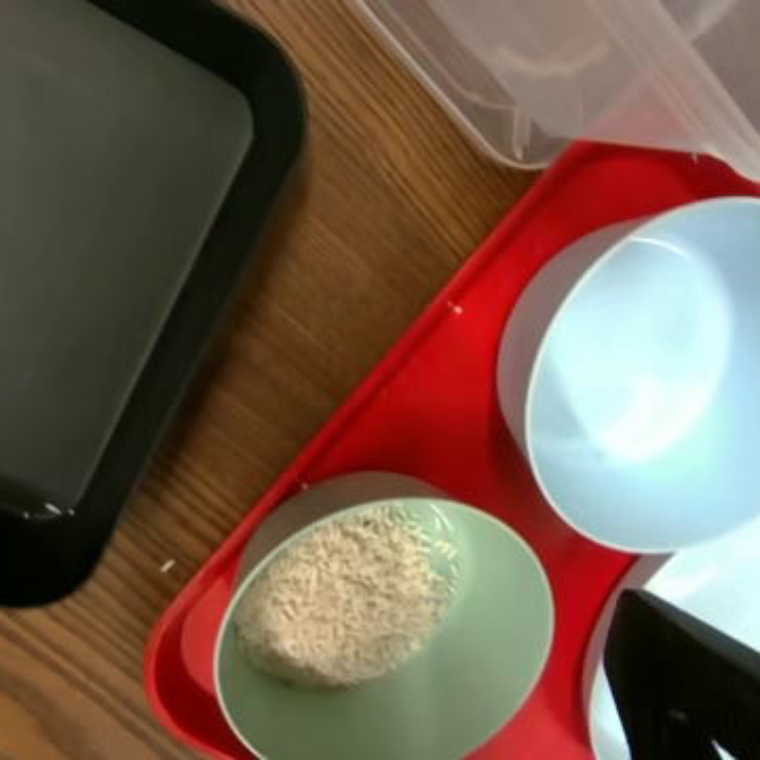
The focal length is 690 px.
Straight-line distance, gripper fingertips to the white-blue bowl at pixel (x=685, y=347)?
23.4 cm
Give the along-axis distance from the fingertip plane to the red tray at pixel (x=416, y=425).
15.4 cm
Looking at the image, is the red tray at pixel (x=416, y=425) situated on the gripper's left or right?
Right
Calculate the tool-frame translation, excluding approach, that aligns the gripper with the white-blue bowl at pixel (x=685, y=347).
15.6 cm right and 3.1 cm down
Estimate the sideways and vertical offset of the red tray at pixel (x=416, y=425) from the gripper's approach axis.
5.2 cm right and 5.6 cm down
